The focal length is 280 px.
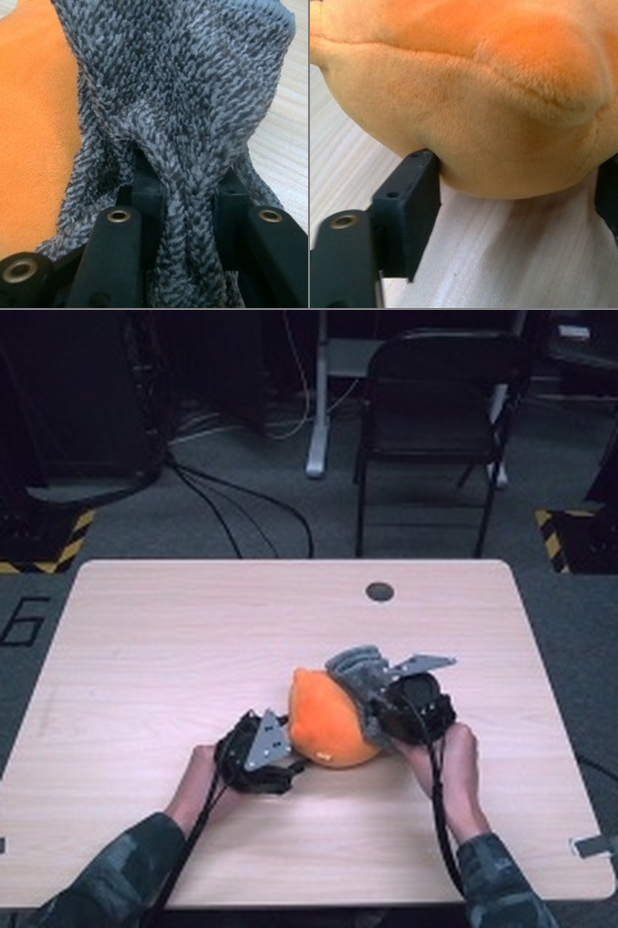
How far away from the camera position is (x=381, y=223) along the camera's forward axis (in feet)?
0.228

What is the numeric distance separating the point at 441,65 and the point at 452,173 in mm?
39

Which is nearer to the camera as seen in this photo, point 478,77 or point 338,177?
point 478,77

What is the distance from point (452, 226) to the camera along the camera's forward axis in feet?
0.440

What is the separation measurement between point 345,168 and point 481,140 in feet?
0.465

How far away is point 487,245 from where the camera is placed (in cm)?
12.2

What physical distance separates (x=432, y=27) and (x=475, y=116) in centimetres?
2.4

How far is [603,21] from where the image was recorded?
62 millimetres

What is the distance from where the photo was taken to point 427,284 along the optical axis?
0.123m

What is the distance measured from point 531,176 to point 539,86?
3.1 centimetres

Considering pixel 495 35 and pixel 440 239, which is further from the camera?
pixel 440 239

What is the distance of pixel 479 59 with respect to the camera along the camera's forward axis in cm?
6.4

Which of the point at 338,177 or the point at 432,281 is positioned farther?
the point at 338,177

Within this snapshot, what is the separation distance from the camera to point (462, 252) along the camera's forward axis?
0.125 metres

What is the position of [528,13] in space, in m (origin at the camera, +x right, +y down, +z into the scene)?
(0.015, -0.032, 0.061)

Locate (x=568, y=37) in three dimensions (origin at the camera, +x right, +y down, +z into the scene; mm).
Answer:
(23, -25, 58)

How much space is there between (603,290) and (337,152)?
0.185 m

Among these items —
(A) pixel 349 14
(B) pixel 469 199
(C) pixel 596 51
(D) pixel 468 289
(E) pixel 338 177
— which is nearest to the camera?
(C) pixel 596 51

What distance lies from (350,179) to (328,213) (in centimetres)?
2.4

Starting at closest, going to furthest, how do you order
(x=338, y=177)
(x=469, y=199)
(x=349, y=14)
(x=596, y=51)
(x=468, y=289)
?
(x=596, y=51) → (x=349, y=14) → (x=468, y=289) → (x=469, y=199) → (x=338, y=177)

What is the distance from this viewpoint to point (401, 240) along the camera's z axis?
0.069 m

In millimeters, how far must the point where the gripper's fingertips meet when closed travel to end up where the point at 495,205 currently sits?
27

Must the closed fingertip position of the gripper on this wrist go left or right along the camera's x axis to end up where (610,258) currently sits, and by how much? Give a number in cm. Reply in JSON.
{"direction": "right", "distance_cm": 3.2}

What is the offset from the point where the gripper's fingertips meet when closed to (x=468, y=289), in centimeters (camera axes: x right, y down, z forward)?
(-2.1, 4.8, 0.2)

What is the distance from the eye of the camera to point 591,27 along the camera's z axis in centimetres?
6.1

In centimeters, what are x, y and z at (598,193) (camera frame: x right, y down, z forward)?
(4.6, 1.3, 9.0)

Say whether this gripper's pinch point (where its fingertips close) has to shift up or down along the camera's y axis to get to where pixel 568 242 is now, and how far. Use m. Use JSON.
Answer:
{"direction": "down", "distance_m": 0.028}
